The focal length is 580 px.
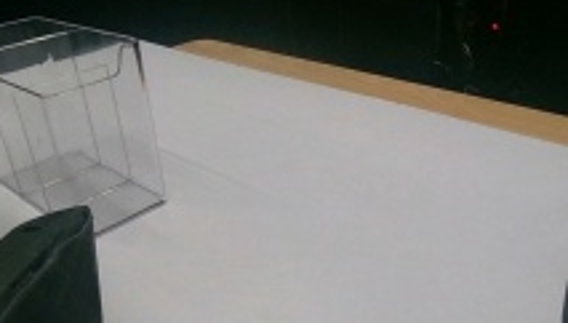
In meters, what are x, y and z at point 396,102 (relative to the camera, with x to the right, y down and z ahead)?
(0.101, -0.053, 0.532)

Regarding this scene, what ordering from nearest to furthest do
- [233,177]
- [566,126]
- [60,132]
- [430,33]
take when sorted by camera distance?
1. [60,132]
2. [233,177]
3. [566,126]
4. [430,33]

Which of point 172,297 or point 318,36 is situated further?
point 318,36

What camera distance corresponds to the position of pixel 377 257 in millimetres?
296

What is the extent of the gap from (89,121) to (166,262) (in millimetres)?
86

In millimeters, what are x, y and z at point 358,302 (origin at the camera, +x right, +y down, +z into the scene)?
(34, 66, 266)

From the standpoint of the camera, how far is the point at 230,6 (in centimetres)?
158.4

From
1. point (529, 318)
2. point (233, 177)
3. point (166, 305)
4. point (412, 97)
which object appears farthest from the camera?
point (412, 97)

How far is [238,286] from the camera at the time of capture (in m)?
0.282

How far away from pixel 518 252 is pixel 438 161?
0.109 meters

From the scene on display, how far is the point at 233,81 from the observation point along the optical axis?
568mm

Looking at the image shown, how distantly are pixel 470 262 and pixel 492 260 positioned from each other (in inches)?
0.43

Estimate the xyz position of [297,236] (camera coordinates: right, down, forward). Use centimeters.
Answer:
(0.7, 4.2, 31.9)

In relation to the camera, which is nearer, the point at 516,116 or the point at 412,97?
the point at 516,116

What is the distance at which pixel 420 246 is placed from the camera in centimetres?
30.4

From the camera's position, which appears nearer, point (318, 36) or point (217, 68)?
point (217, 68)

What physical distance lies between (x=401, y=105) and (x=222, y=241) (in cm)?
22.9

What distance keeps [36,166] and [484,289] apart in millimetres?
251

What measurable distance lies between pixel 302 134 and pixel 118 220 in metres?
0.161

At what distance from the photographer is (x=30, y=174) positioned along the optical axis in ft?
1.132

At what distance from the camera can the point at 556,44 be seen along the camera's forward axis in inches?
66.05

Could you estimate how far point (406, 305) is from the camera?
26.2cm

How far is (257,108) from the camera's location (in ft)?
1.641
